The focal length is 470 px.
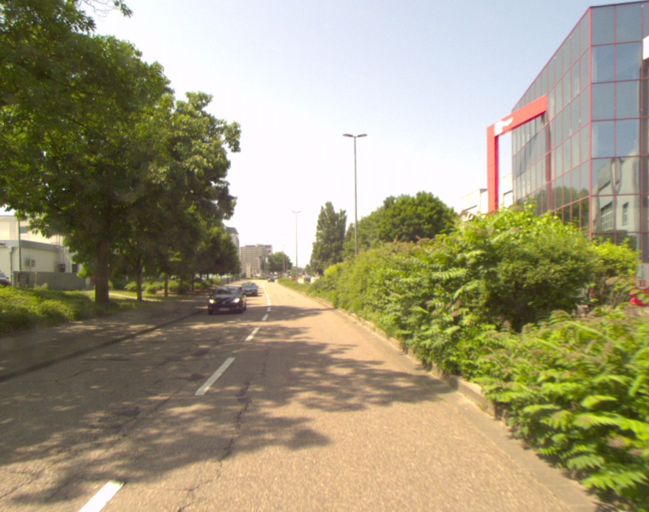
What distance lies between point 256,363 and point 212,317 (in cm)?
1296

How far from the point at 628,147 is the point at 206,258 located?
33544 mm

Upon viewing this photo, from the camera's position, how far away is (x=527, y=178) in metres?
43.4

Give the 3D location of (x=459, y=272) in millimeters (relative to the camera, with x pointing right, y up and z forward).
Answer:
(2015, -260, 7316)

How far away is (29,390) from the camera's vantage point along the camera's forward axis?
741 cm

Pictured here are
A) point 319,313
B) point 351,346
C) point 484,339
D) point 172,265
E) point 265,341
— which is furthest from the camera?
point 172,265

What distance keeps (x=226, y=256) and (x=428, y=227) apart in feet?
76.6

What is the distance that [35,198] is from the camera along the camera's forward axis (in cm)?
1432

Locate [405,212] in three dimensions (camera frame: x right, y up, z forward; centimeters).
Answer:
(935, 497, 5653)

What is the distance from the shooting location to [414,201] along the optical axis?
191 ft

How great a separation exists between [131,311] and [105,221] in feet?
14.7

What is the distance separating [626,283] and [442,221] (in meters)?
50.7

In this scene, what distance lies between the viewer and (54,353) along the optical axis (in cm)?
1029

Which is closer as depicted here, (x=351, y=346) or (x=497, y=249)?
(x=497, y=249)

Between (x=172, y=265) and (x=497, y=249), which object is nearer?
(x=497, y=249)

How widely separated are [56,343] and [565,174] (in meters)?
33.6

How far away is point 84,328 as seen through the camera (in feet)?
49.7

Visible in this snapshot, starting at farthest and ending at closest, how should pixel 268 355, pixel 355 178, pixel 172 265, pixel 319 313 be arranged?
pixel 172 265, pixel 355 178, pixel 319 313, pixel 268 355

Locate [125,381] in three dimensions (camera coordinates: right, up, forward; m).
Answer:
(-3.49, -2.20, 7.93)

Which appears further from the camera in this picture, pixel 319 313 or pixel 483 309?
pixel 319 313

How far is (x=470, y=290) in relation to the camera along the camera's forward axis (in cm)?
684

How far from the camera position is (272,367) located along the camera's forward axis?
8.94 metres

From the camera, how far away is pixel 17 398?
22.4 feet
